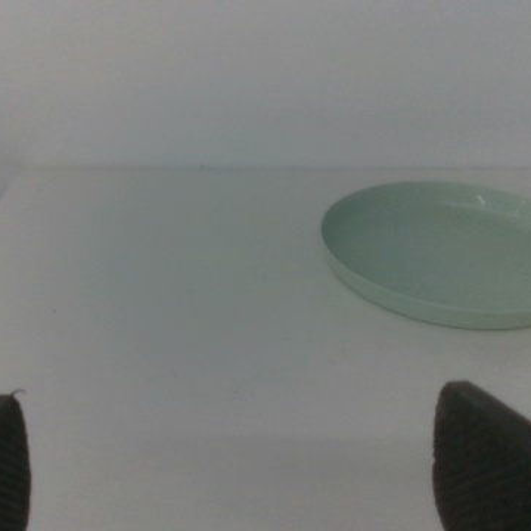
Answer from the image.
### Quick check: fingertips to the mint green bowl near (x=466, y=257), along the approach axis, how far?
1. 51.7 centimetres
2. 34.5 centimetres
2

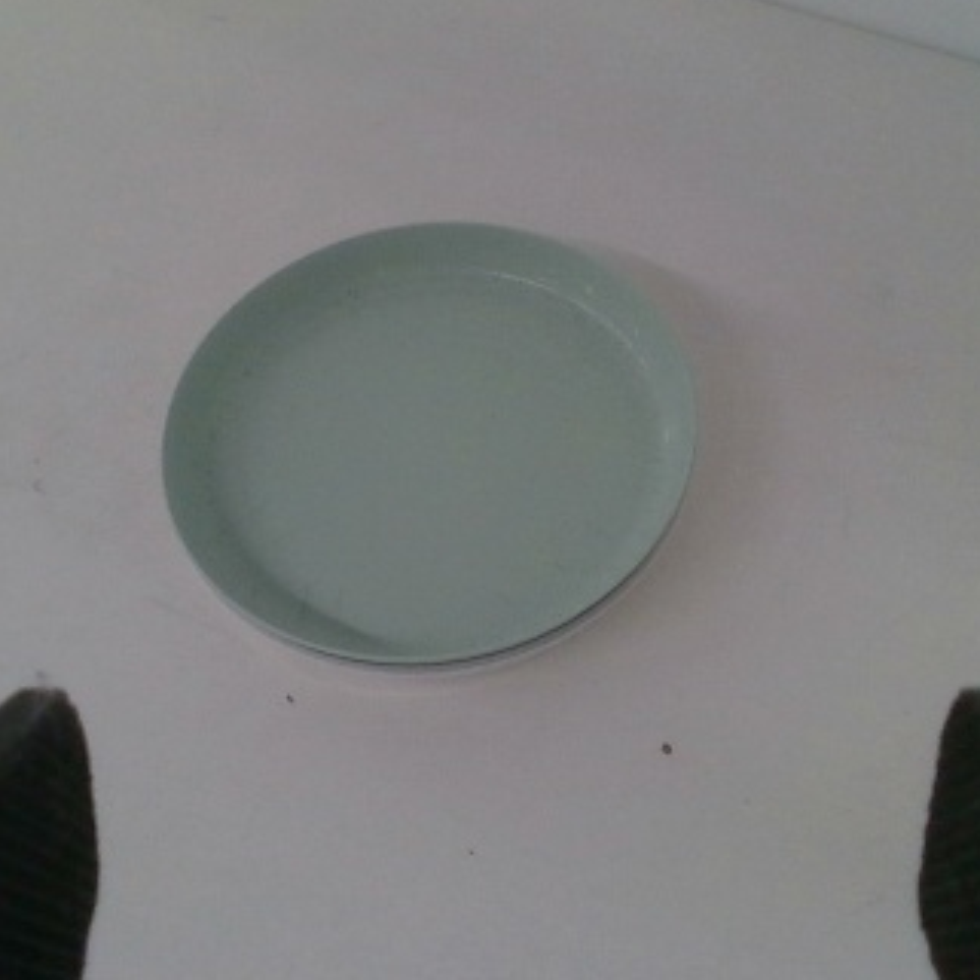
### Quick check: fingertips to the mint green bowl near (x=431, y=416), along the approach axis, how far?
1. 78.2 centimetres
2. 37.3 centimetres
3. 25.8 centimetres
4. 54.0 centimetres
2

